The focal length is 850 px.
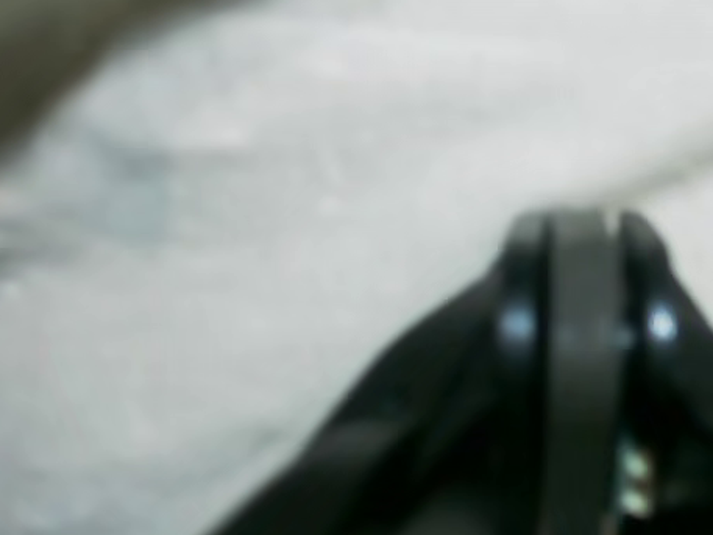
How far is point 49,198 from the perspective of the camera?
0.439 ft

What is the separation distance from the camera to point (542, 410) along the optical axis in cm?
9.3

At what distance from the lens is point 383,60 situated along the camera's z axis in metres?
0.127

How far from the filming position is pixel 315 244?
12.8cm

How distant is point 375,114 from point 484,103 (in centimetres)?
1.6

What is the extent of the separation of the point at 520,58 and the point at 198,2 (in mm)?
45

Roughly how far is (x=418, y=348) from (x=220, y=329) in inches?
1.70

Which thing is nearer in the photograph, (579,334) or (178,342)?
(579,334)

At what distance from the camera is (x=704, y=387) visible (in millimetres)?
80

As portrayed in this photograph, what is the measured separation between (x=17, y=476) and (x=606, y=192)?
3.75 inches

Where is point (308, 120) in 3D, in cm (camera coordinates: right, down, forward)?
(-0.6, -2.1, 12.9)

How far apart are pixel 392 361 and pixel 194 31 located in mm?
62

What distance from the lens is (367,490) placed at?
0.074m

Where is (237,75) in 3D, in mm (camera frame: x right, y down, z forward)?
(-16, -27, 130)

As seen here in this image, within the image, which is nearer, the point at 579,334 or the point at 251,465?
the point at 579,334

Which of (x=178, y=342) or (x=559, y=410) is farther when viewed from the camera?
(x=178, y=342)

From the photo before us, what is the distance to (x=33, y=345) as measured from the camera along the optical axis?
137mm

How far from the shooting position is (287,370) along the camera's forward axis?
12.5 centimetres

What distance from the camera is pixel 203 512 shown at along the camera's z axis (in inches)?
4.95

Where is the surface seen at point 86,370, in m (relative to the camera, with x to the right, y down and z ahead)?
(-0.038, 0.015, 0.135)
